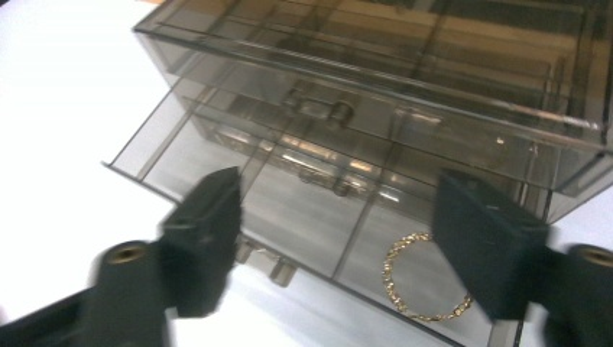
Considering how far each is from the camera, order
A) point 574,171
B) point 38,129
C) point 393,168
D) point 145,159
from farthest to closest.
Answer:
point 38,129, point 145,159, point 393,168, point 574,171

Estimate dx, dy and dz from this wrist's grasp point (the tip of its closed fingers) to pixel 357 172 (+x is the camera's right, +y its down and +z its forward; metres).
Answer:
(0.027, -0.007, 0.106)

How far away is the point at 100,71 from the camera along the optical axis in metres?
0.335

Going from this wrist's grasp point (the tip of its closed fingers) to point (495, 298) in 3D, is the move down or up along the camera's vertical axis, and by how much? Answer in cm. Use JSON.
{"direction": "down", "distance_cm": 2.3}

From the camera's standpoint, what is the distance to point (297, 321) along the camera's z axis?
0.186m

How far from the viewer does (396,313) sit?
18.1 cm

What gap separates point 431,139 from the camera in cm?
14.3

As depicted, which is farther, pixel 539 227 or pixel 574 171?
pixel 574 171

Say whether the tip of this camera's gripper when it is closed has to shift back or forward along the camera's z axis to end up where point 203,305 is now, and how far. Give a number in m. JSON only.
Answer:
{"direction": "back", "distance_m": 0.040}

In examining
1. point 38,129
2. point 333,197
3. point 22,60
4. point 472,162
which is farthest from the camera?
point 22,60

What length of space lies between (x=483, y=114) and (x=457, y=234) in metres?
0.057

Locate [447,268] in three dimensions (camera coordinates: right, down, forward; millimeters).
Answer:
(86, 58, 189)

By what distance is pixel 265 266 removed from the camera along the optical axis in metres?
0.156

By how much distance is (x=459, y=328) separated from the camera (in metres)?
0.173

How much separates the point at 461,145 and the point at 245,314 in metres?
0.154

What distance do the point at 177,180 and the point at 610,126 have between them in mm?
252

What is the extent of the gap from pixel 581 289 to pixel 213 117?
212mm

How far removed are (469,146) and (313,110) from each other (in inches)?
2.82

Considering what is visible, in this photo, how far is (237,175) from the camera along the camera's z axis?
0.095 m

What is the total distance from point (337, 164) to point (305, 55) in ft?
0.295

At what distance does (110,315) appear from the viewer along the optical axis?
0.051 m

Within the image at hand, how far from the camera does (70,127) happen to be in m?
0.297

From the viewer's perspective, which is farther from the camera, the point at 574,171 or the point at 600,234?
the point at 600,234

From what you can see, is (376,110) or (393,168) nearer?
(376,110)

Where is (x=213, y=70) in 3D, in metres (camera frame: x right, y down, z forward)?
(-0.053, -0.059, 0.178)

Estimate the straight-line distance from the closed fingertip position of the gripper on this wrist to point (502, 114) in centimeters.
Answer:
7.0

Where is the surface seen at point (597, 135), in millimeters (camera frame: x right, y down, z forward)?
(99, -13, 106)
